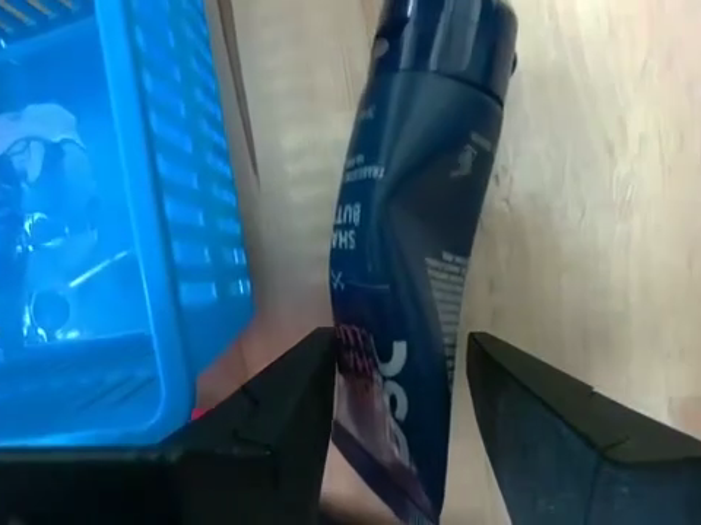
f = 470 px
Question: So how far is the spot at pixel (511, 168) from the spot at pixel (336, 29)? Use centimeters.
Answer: 5.5 centimeters

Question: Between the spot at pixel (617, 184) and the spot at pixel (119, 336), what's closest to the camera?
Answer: the spot at pixel (617, 184)

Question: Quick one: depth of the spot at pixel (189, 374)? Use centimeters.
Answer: 6.5 centimeters

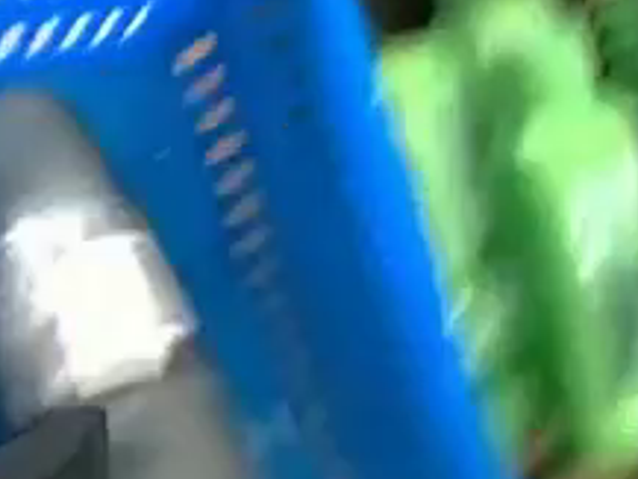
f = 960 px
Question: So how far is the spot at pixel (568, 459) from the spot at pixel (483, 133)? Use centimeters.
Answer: 7.7 centimeters

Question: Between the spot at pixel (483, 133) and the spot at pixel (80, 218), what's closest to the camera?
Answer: the spot at pixel (80, 218)

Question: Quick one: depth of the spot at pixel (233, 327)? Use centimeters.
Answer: 21.0 centimeters

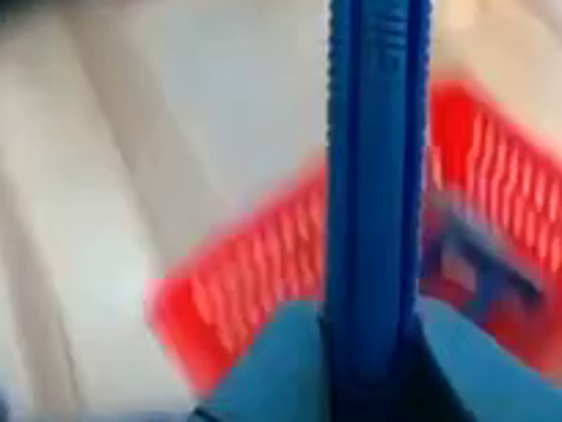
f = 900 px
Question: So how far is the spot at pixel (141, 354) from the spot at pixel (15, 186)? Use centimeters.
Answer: 12.1 centimeters

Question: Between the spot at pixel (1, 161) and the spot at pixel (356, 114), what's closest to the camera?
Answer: the spot at pixel (356, 114)

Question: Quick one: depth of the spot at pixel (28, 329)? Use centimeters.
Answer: 40.3 centimeters

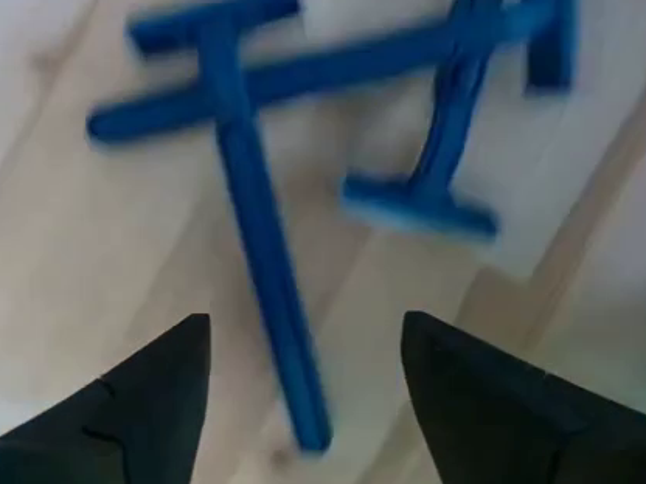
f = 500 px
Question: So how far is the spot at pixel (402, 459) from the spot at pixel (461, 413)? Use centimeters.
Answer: 6.8 centimeters

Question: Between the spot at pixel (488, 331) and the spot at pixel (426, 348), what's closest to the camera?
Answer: the spot at pixel (426, 348)

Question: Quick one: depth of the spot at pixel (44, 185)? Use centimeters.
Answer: 12.3 centimeters

